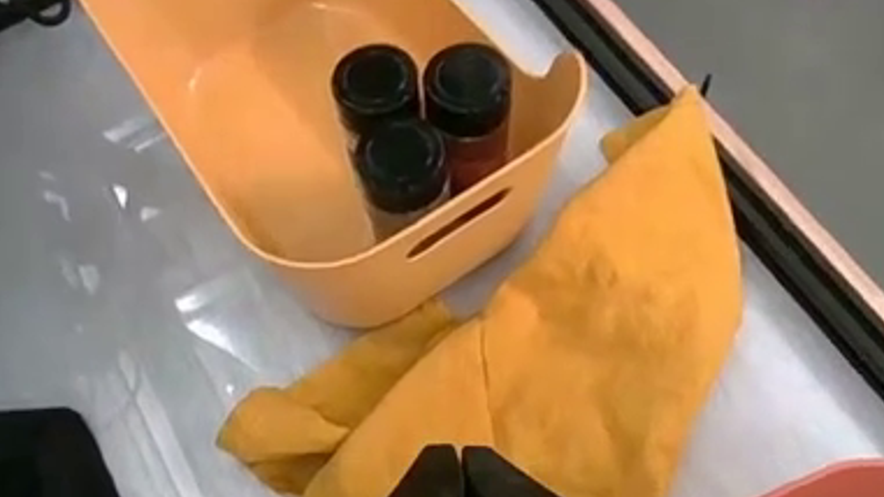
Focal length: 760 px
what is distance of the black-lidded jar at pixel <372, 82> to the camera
About 37.6 centimeters
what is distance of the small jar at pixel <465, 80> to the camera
About 37.1 centimeters
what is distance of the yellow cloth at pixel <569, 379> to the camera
About 38.9 centimeters
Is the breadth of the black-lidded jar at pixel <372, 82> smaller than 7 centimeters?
Yes
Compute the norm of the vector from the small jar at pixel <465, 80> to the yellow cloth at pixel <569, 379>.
About 15.9 centimeters
